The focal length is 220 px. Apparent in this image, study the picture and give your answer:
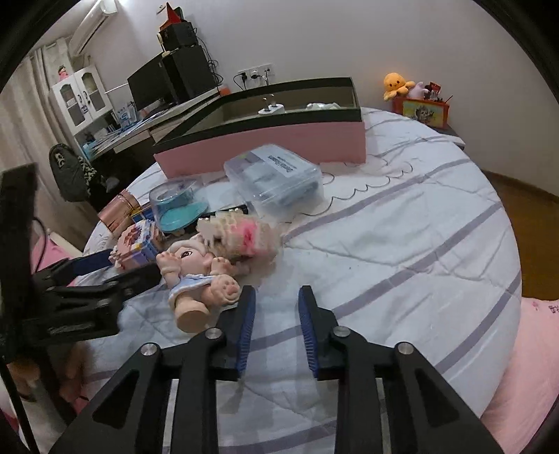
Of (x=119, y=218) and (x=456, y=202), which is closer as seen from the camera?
(x=456, y=202)

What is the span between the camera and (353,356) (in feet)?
0.203

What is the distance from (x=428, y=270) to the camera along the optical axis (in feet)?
0.340

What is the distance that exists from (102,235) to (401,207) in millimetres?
352

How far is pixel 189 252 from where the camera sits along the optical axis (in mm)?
124

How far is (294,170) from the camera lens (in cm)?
15.1

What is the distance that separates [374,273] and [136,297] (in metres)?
0.175

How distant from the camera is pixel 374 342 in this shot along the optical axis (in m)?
0.089

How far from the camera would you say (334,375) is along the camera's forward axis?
2.52 inches

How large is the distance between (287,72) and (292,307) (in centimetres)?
140.6

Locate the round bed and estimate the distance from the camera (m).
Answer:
[402, 244], 0.120 m

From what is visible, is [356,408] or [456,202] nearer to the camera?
[356,408]

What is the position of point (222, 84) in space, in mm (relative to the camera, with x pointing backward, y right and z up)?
(-1170, -361, 1066)

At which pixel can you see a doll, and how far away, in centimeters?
[199, 276], 11.5 centimeters

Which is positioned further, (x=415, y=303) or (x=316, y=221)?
(x=316, y=221)

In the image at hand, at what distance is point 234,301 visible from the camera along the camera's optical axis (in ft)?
0.358

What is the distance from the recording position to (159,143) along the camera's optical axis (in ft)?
0.843

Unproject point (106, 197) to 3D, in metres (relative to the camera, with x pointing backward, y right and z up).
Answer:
(-1.374, -1.418, 0.354)

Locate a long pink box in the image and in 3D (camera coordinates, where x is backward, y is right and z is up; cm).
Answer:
[326, 142], at (-18.8, 4.9, 9.3)

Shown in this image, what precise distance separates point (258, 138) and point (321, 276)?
0.512 ft
